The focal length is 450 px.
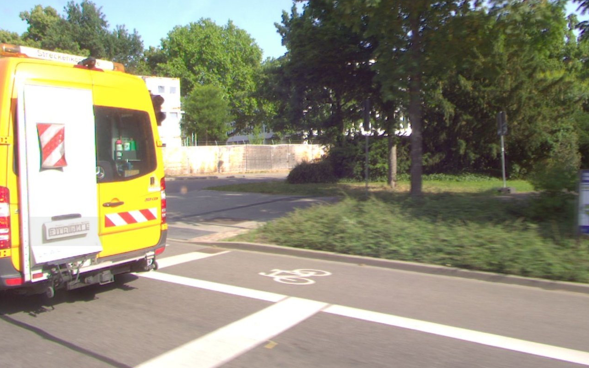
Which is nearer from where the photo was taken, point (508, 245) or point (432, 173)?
point (508, 245)

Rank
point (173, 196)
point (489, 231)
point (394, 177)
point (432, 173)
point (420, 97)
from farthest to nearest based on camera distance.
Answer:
point (432, 173) > point (394, 177) > point (420, 97) > point (489, 231) > point (173, 196)

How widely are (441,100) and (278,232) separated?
16.9 m

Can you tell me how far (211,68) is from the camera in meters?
59.4

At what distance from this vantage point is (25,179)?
4.38 meters

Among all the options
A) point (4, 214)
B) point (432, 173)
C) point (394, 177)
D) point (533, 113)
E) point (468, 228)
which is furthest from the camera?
point (432, 173)

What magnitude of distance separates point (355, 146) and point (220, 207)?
37.0ft

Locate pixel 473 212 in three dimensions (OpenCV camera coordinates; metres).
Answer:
(3.41, 0.52, 8.42)

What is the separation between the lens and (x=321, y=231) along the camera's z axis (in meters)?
7.75

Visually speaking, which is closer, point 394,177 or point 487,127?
point 394,177

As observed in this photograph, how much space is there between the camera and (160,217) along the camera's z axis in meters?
5.54

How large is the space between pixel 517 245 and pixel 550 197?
3.01 meters

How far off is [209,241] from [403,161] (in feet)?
56.4

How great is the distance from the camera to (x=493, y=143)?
2113cm

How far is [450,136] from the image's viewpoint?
25626mm

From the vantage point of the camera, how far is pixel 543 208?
8.28 m

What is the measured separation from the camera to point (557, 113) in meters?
23.8

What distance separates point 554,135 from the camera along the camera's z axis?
2223 cm

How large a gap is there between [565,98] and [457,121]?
7113 millimetres

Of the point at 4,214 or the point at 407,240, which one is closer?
the point at 4,214

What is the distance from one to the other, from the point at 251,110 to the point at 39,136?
191 feet

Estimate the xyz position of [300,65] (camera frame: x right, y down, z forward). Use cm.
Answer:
(26, -433, 1702)

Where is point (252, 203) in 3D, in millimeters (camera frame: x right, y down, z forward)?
(-1369, 605, 15117)
